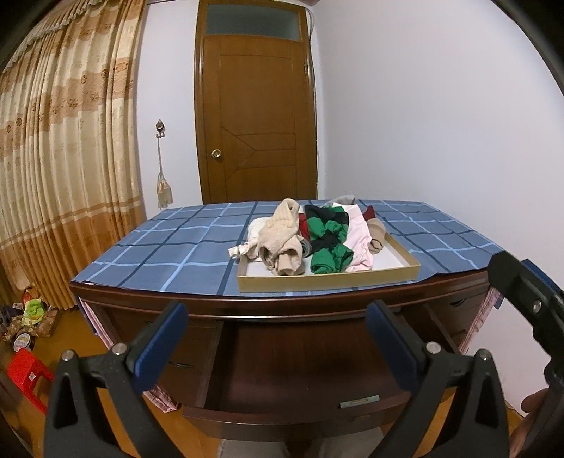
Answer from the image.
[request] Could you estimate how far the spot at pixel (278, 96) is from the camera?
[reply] It's 125.5 centimeters away.
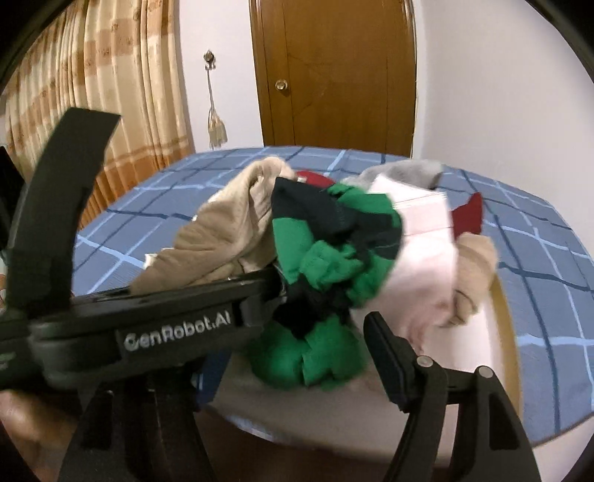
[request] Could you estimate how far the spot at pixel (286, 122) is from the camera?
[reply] It's 102.8 centimeters away.
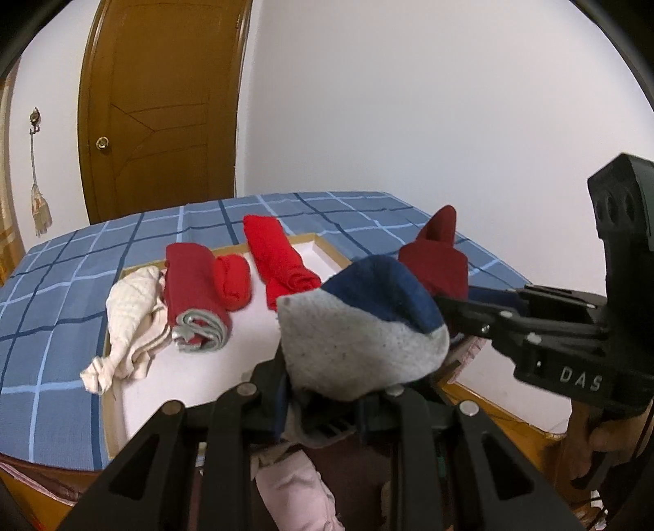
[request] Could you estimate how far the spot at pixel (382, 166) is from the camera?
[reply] It's 71.4 centimeters away.
